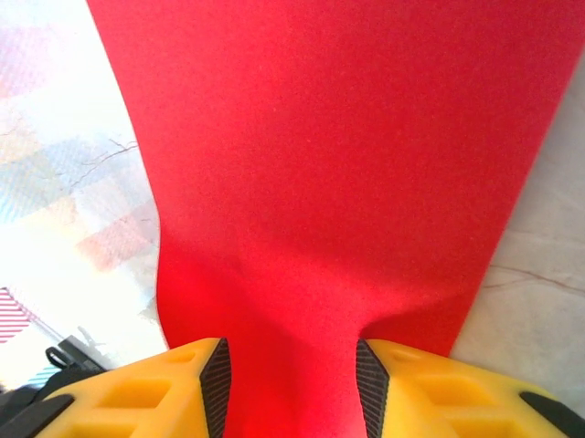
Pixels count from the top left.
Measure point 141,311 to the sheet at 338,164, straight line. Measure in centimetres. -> 16.5
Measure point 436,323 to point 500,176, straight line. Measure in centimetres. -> 3.5
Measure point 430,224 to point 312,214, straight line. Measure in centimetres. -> 2.5
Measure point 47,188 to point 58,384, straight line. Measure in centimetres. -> 9.5
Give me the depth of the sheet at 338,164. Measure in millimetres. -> 67
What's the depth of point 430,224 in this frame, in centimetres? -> 6.2
